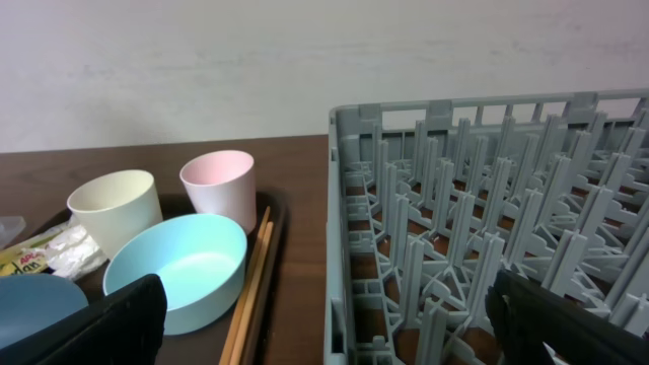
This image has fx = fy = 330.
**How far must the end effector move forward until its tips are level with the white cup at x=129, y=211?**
0.192 m

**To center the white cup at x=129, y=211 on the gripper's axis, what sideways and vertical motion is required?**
left 0.180 m, then down 0.080 m

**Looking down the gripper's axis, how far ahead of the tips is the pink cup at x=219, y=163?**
0.276 m

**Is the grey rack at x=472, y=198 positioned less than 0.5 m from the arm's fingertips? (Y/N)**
Y

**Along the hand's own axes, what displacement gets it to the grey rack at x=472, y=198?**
right 0.122 m, then down 0.052 m, then forward 0.167 m

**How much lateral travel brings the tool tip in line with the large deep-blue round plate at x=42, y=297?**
left 0.232 m

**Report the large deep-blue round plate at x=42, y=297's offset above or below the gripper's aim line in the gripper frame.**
down 0.128 m

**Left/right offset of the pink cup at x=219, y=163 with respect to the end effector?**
left 0.118 m

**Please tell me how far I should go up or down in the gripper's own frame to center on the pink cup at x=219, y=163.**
down 0.066 m

